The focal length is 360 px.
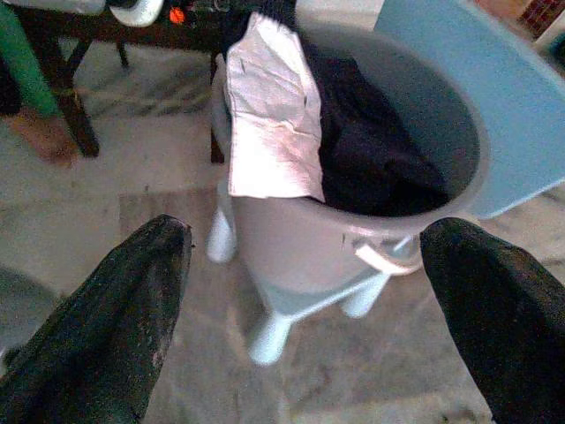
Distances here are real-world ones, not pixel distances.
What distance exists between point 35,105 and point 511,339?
3.702 ft

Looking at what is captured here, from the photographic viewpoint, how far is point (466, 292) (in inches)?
3.24

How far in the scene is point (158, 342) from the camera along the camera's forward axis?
3.12 inches

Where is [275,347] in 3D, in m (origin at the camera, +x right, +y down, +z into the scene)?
(-0.014, 0.265, 0.680)

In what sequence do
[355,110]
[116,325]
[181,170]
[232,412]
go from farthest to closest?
[181,170], [232,412], [355,110], [116,325]

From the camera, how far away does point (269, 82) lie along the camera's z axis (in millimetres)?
334

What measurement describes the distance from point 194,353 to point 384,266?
0.552m

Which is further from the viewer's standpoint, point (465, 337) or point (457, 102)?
point (457, 102)

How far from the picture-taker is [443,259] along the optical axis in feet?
0.300

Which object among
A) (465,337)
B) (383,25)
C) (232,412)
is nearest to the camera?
(465,337)

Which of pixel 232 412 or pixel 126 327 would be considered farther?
pixel 232 412

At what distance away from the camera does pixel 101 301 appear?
62 millimetres

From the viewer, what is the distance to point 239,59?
12.64 inches

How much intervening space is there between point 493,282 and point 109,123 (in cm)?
112.2

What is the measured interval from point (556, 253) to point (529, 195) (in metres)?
0.750

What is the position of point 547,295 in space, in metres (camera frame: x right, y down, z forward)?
(0.047, 0.015, 0.063)

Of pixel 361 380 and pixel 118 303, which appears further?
pixel 361 380

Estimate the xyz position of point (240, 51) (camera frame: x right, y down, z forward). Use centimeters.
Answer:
(-3.9, -14.5, 32.6)

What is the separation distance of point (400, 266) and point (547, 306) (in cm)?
28.0

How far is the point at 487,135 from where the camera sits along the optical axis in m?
0.418

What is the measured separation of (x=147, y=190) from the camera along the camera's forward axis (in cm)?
92.7

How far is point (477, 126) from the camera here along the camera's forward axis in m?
0.427

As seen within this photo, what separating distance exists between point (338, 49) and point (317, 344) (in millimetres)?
600
